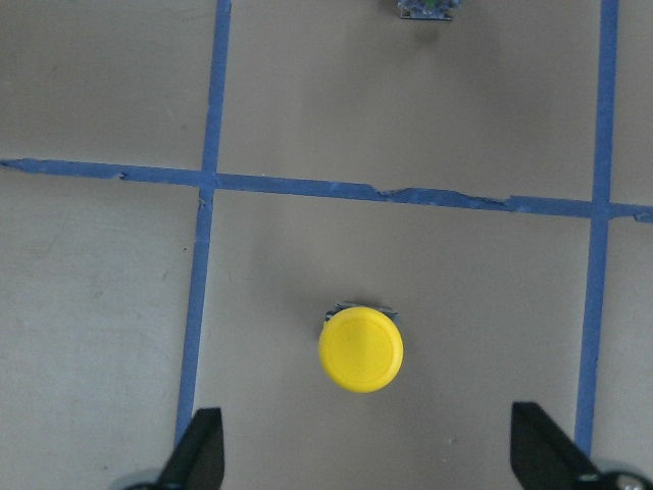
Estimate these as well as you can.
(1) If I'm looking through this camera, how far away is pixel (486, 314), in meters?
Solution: 0.280 m
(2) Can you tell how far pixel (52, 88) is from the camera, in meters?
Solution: 0.317 m
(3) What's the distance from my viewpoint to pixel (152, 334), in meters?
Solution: 0.303 m
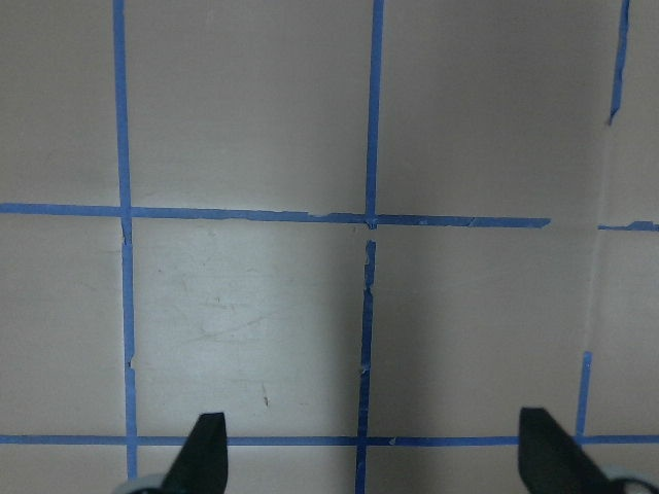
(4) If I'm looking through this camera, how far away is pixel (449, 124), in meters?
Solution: 0.471 m
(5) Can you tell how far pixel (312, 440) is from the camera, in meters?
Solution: 0.507 m
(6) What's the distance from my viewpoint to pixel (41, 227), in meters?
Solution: 0.461 m
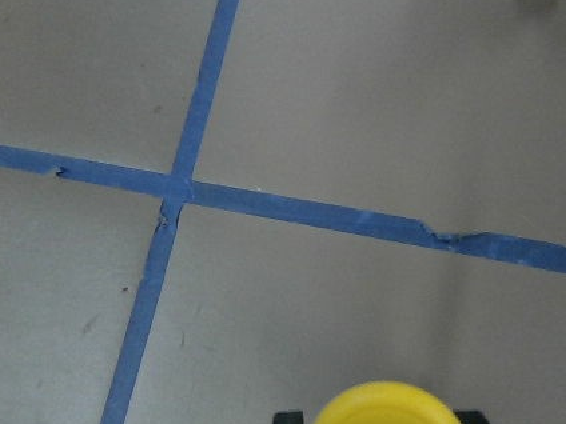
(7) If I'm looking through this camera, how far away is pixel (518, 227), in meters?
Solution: 0.219 m
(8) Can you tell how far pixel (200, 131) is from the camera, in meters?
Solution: 0.268 m
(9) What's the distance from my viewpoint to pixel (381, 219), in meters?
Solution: 0.235 m
